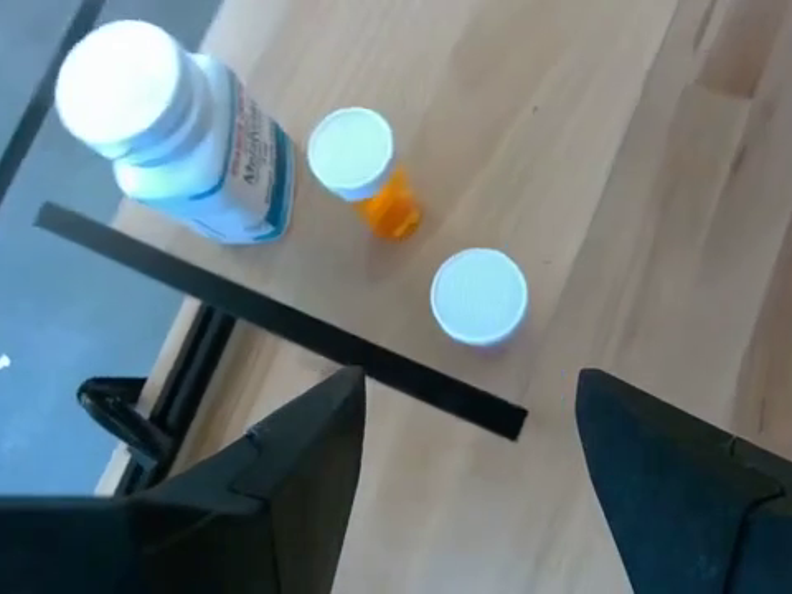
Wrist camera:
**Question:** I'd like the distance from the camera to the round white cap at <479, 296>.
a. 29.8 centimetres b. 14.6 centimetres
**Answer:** b. 14.6 centimetres

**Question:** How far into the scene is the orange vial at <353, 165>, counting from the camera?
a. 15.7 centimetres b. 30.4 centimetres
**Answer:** a. 15.7 centimetres

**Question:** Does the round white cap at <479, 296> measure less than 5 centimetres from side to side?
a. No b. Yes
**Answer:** b. Yes

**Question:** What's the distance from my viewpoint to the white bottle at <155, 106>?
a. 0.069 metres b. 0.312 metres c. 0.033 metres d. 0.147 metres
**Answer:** d. 0.147 metres

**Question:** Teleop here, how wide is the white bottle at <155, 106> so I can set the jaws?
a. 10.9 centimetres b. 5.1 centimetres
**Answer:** b. 5.1 centimetres

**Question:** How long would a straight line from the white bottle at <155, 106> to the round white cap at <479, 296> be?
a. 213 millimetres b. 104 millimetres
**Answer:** b. 104 millimetres

